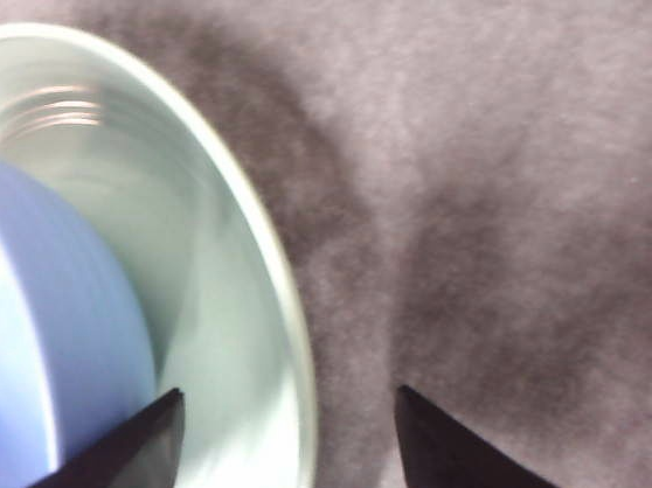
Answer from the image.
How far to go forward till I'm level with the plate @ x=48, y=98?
6.7 centimetres
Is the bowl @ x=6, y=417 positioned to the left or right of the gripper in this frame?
left
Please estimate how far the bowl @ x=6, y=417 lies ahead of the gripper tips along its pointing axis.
2.5 centimetres
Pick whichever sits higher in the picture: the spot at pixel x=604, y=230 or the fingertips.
the spot at pixel x=604, y=230
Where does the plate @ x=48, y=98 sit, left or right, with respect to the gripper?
left
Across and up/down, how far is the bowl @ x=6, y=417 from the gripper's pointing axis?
left 8.3 centimetres, then down 2.1 centimetres
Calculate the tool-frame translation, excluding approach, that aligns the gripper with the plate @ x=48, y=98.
left 7.4 centimetres, then up 6.5 centimetres
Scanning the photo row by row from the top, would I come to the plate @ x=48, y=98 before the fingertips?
yes
